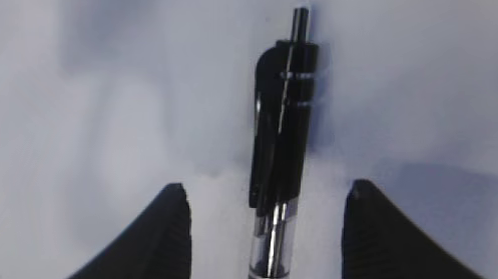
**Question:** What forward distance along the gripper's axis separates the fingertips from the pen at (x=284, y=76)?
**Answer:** approx. 0.020 m

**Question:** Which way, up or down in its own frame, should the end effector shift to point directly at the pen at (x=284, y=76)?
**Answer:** up

